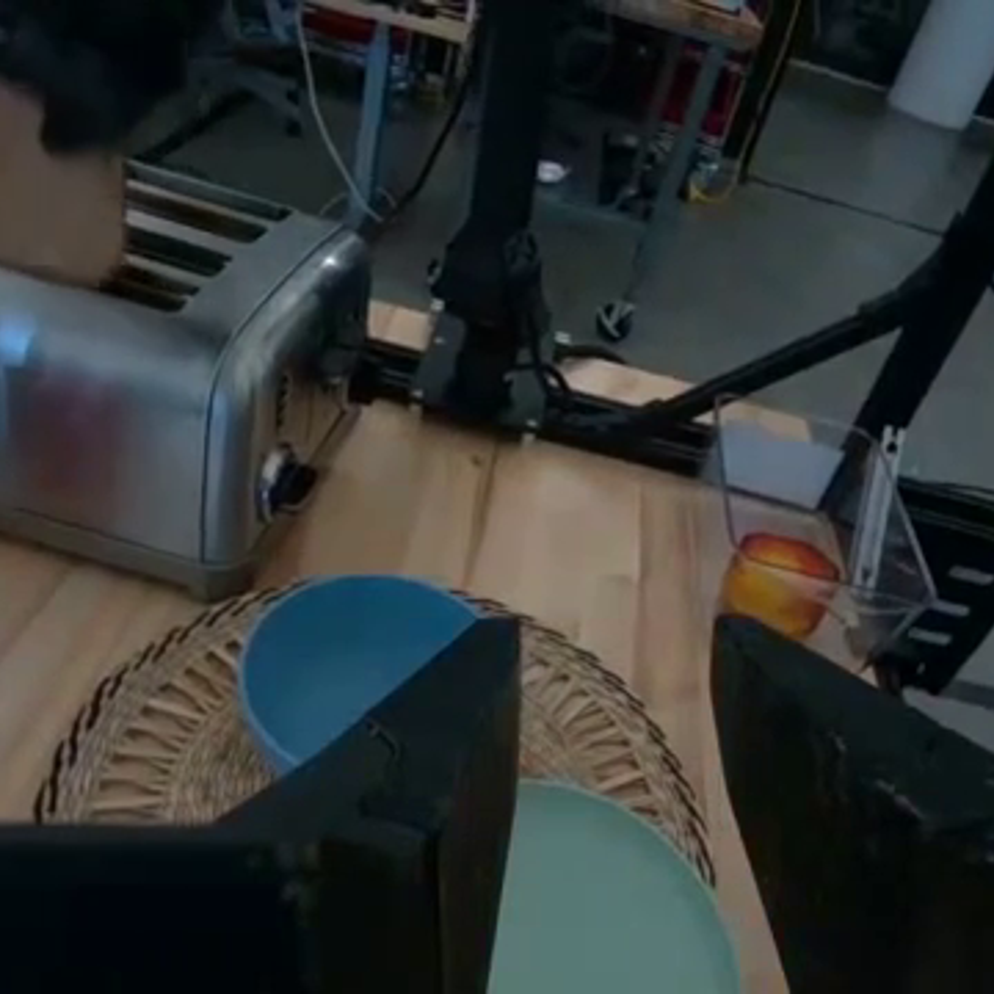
Please say distance from gripper finger tip until the teal plate near (611,926). Roughly 41.9 centimeters.
